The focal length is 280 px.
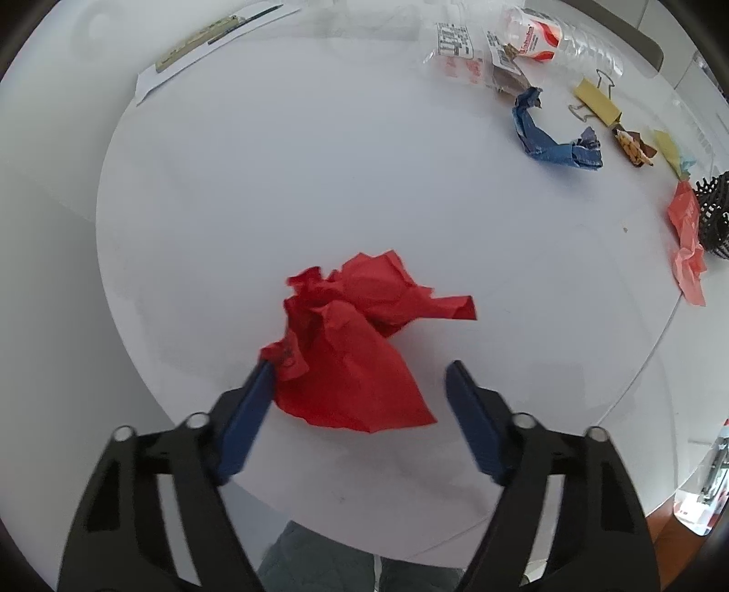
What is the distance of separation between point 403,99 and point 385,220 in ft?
0.354

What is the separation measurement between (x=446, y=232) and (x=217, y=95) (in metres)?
0.257

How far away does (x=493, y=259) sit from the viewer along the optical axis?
0.134 metres

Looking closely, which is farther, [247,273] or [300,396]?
[247,273]

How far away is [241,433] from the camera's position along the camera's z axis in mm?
74

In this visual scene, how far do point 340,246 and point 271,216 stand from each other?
0.048 meters

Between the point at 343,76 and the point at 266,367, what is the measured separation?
0.739 feet

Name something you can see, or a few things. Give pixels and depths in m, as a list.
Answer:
- crumpled red paper (351, 346): 0.093 m

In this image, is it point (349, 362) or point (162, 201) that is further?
point (162, 201)

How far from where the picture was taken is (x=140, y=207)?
0.174 meters

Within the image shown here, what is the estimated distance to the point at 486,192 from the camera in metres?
0.142

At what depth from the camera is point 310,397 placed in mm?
103

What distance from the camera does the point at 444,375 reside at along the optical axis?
0.125 meters

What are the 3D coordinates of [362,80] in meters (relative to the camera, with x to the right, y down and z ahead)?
(0.002, -0.175, 0.173)

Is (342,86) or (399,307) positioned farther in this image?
(342,86)

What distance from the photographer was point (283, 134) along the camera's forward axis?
0.167m

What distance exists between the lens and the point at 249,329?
140 millimetres

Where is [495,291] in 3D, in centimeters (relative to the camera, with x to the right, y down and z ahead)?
(6.9, -0.3, 13.1)
